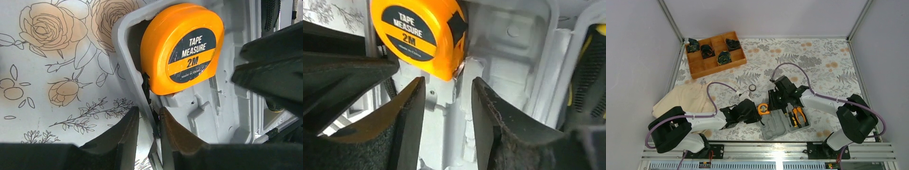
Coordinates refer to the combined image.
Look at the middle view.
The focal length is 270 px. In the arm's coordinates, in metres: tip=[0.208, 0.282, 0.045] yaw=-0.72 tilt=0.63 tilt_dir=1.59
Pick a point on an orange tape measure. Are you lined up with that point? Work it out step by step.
Orange tape measure: at (416, 26)
Going straight down, the gripper lands at: (464, 66)
Gap right in the image ≈ -0.021 m
Gap up in the image ≈ 0.030 m
Image right, in the arm's axes = (cos(yaw), sin(yaw)) = (cos(-0.72), sin(-0.72)) = (0.752, -0.659)
Image up, in the arm's axes = (-sin(yaw), cos(yaw)) = (0.659, 0.752)
Move = gap right × image right + gap up × image up = -0.021 × (0.752, -0.659) + 0.030 × (0.659, 0.752) = (0.004, 0.036) m
Goal = tip + move = (0.208, 0.282) + (0.004, 0.036) = (0.212, 0.318) m
Length of the move = √(0.004² + 0.036²) = 0.036 m
Lined up (within 0.02 m)? 0.036 ≥ 0.02, so no
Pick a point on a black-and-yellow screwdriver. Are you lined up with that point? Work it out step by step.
Black-and-yellow screwdriver: at (600, 60)
Going straight down, the gripper lands at: (464, 66)
Gap right in the image ≈ 0.072 m
Gap up in the image ≈ 0.024 m
Image right, in the arm's axes = (cos(yaw), sin(yaw)) = (cos(-0.72), sin(-0.72)) = (0.752, -0.659)
Image up, in the arm's axes = (-sin(yaw), cos(yaw)) = (0.659, 0.752)
Move = gap right × image right + gap up × image up = 0.072 × (0.752, -0.659) + 0.024 × (0.659, 0.752) = (0.070, -0.029) m
Goal = tip + move = (0.208, 0.282) + (0.070, -0.029) = (0.278, 0.253) m
Length of the move = √(0.070² + (-0.029)²) = 0.076 m
Lined up (within 0.02 m)? 0.076 ≥ 0.02, so no
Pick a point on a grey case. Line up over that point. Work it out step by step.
Grey case: at (515, 40)
Going straight down, the gripper lands at: (464, 66)
Gap right in the image ≈ 0.029 m
Gap up in the image ≈ 0.020 m
Image right, in the arm's axes = (cos(yaw), sin(yaw)) = (cos(-0.72), sin(-0.72)) = (0.752, -0.659)
Image up, in the arm's axes = (-sin(yaw), cos(yaw)) = (0.659, 0.752)
Move = gap right × image right + gap up × image up = 0.029 × (0.752, -0.659) + 0.020 × (0.659, 0.752) = (0.035, -0.004) m
Goal = tip + move = (0.208, 0.282) + (0.035, -0.004) = (0.243, 0.278) m
Length of the move = √(0.035² + (-0.004)²) = 0.035 m
Lined up before moving (within 0.02 m)? 0.035 ≥ 0.02, so no
